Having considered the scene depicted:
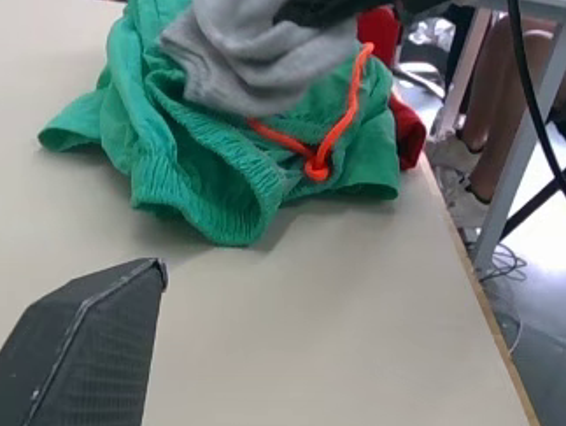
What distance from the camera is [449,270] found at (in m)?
0.379

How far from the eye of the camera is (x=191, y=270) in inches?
13.23

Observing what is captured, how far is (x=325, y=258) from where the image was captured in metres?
0.365

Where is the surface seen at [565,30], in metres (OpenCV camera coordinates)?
(0.448, -0.290, 1.070)

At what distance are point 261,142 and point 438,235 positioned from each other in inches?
4.68

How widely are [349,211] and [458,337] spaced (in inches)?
4.36

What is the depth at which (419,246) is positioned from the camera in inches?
15.51

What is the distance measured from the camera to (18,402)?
0.063 metres

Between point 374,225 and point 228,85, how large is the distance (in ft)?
0.383

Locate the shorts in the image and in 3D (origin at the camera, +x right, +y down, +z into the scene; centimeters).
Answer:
[239,137], at (-2.4, -4.2, 39.1)

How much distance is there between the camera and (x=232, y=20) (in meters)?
0.392

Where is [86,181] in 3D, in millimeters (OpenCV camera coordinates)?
(-108, -17, 388)

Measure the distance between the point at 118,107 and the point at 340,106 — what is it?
137 mm

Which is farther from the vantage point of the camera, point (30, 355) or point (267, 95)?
point (267, 95)

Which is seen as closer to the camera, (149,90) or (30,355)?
(30,355)

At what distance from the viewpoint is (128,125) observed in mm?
390

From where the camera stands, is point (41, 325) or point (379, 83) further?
point (379, 83)

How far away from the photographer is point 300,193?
411 mm
